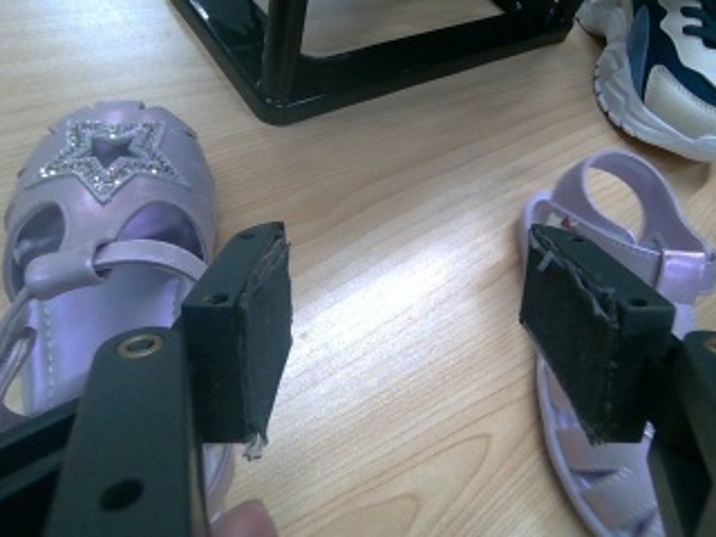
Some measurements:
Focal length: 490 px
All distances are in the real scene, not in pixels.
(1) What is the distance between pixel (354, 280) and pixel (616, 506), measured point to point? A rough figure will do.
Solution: About 0.14 metres
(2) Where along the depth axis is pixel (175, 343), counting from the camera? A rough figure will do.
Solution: About 0.08 metres
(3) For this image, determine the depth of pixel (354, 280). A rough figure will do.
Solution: About 0.22 metres
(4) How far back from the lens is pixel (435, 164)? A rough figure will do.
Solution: About 0.27 metres
